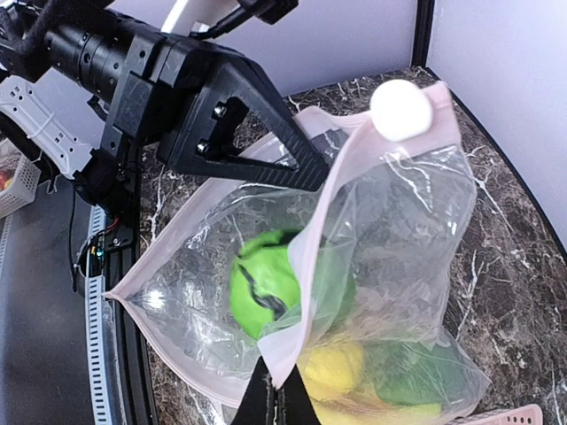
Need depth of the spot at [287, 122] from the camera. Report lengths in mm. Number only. 141
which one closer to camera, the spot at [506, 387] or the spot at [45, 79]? spot at [506, 387]
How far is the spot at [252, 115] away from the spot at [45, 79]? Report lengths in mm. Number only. 491
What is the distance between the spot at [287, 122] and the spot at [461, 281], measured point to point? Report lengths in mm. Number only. 387
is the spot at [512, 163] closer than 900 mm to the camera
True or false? true
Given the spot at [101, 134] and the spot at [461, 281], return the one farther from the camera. spot at [101, 134]
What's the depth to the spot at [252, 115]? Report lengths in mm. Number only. 626
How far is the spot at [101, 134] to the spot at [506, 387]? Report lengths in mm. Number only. 957
